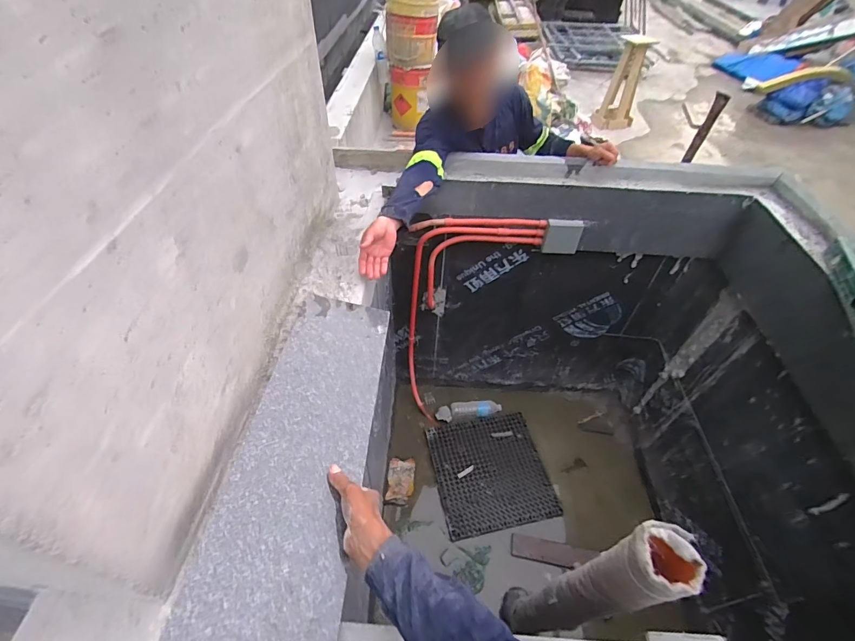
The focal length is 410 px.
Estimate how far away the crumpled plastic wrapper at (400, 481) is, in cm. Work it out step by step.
Endpoints: (407, 459), (402, 504)
Real span: about 20.4 cm
Apparent span = sqrt((407 - 402)^2 + (504 - 459)^2) = 45 px
Distance from the camera = focal length * real span / apparent span = 410 * 20.4 / 45 = 185.9 cm
